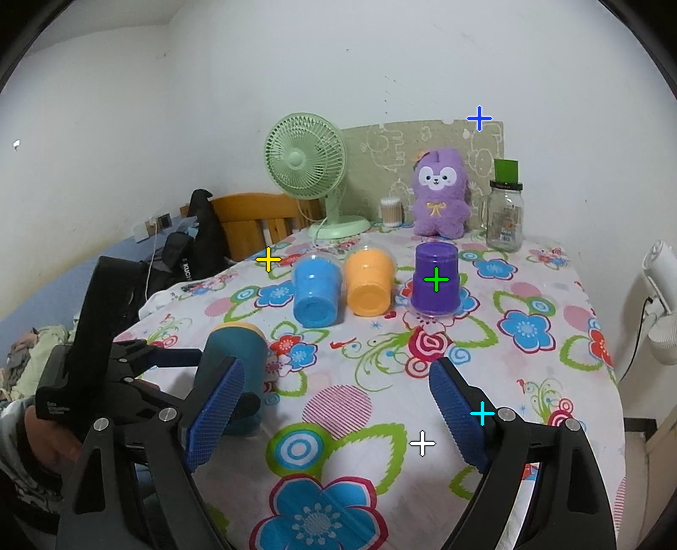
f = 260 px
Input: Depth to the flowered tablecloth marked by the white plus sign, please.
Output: 6.6in.
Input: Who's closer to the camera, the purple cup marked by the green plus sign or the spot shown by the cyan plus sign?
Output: The spot shown by the cyan plus sign.
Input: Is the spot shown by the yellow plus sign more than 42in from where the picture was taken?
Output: No.
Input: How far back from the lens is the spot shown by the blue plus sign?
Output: 18.0in.
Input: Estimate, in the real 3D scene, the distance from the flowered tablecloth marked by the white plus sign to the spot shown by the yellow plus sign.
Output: 20.0in.
